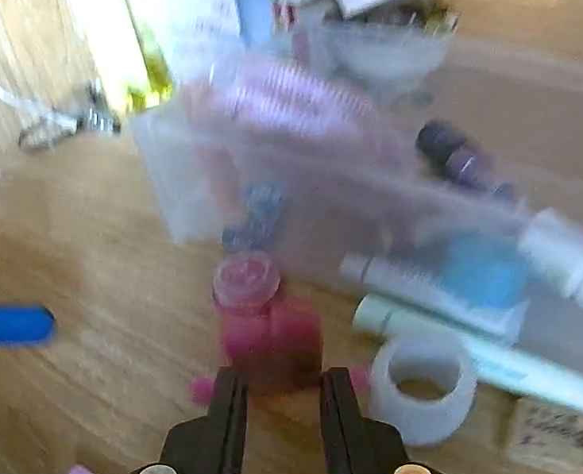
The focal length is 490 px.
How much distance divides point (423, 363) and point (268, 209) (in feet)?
0.30

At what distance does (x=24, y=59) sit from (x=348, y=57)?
33.6cm

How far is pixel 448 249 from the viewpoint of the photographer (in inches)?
6.68

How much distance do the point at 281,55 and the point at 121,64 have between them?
0.17 meters

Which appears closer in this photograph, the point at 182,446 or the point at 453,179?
the point at 182,446

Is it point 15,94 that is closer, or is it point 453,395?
point 453,395

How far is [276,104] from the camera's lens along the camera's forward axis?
0.583ft

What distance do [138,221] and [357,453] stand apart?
0.25 metres

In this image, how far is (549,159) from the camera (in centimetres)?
27.4

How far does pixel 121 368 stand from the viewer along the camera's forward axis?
21.3cm

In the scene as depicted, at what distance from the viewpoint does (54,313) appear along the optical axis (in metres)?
0.25

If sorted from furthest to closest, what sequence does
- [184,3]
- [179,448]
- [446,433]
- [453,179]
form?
[184,3], [453,179], [446,433], [179,448]

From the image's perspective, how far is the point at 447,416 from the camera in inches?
6.06

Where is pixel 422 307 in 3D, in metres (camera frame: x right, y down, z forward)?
(0.055, 0.029, 0.200)

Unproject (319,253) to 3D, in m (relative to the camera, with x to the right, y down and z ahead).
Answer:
(0.012, 0.007, 0.217)

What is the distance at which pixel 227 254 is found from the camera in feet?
0.87

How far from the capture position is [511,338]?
0.18 metres

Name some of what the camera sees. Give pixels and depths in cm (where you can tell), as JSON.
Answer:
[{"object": "pale green tube", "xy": [487, 357], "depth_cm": 17.5}, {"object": "eraser", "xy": [557, 439], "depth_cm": 14.4}, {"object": "pink scissors", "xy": [270, 333]}, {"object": "tape ring", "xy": [426, 378]}]
